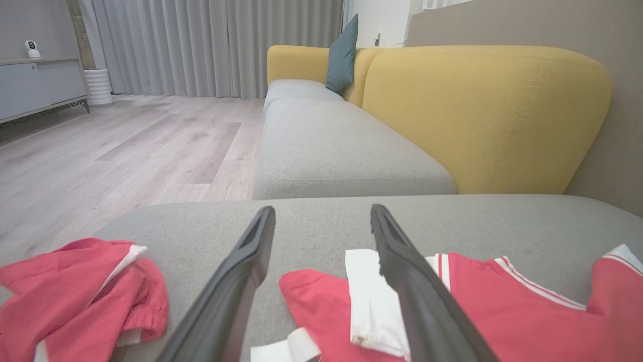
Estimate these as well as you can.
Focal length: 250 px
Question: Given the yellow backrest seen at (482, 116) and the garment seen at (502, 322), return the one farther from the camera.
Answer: the yellow backrest

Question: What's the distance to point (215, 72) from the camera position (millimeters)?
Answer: 3296mm

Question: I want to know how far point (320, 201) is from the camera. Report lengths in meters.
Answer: 0.452m

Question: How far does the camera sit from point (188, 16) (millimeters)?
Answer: 2953mm

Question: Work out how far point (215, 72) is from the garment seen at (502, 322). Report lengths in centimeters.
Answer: 388.8cm

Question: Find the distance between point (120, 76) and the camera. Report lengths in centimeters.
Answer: 313.9cm

